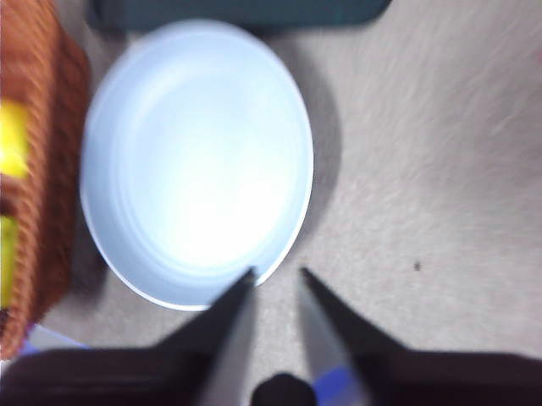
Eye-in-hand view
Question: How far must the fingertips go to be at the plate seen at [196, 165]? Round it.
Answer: About 19 centimeters straight-line.

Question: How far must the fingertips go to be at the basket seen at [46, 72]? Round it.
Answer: About 27 centimeters straight-line.

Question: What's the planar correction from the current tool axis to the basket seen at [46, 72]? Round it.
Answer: You'd move 17 centimeters to the left and 6 centimeters up.

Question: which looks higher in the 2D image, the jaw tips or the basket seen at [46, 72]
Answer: In the 2D image, the basket seen at [46, 72] appears higher than the jaw tips.

